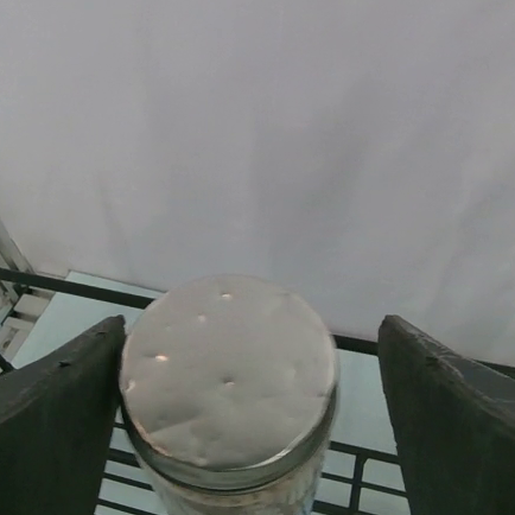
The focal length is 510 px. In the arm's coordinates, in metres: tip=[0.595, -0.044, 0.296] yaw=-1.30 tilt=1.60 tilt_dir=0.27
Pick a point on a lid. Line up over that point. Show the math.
Lid: pixel (228, 354)
Spot straight below the gripper: (253, 331)
Gap right in the image ≈ -0.006 m
Gap up in the image ≈ -0.011 m
Image right, in the arm's axes = (cos(yaw), sin(yaw)) = (cos(-1.30), sin(-1.30)) = (0.267, -0.964)
Image up, in the arm's axes = (-sin(yaw), cos(yaw)) = (0.964, 0.267)
Move = gap right · image right + gap up · image up = -0.006 · (0.267, -0.964) + (-0.011) · (0.964, 0.267) = (-0.012, 0.003) m
Goal = tip + move = (0.595, -0.044) + (-0.012, 0.003) = (0.583, -0.041) m
Distance to move = √((-0.012)² + 0.003²) = 0.012 m
Lined up before moving (within 0.02 m)? 0.012 < 0.02, so yes
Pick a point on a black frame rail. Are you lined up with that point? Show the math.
Black frame rail: pixel (102, 294)
Spot straight below the gripper: (253, 331)
Gap right in the image ≈ -0.063 m
Gap up in the image ≈ 0.046 m
Image right, in the arm's axes = (cos(yaw), sin(yaw)) = (cos(-1.30), sin(-1.30)) = (0.267, -0.964)
Image up, in the arm's axes = (-sin(yaw), cos(yaw)) = (0.964, 0.267)
Move = gap right · image right + gap up · image up = -0.063 · (0.267, -0.964) + 0.046 · (0.964, 0.267) = (0.028, 0.073) m
Goal = tip + move = (0.595, -0.044) + (0.028, 0.073) = (0.623, 0.029) m
Distance to move = √(0.028² + 0.073²) = 0.078 m
Lined up (within 0.02 m)? 0.078 ≥ 0.02, so no
